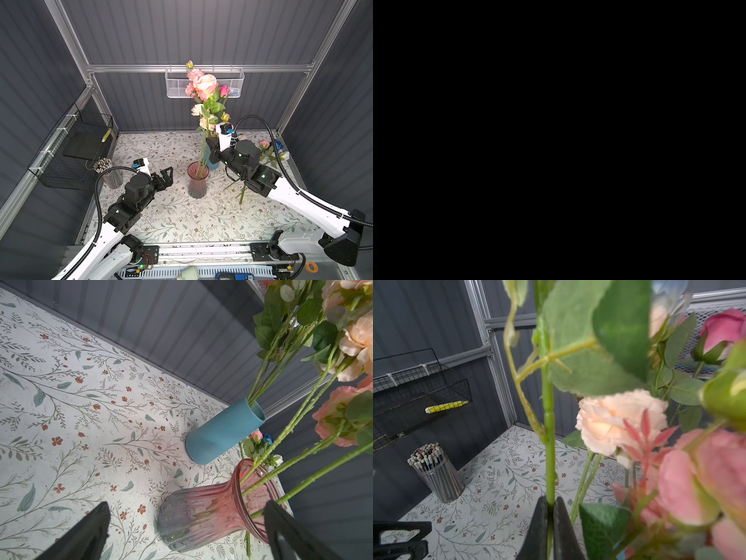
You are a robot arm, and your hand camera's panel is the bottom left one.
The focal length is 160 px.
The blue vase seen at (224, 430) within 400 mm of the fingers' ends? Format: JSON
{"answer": true}
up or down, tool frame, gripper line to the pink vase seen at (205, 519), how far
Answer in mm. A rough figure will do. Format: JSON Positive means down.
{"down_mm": 151}
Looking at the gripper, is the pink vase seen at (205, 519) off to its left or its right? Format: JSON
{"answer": "right"}
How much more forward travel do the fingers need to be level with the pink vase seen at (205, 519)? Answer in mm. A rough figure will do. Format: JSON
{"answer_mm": 89}
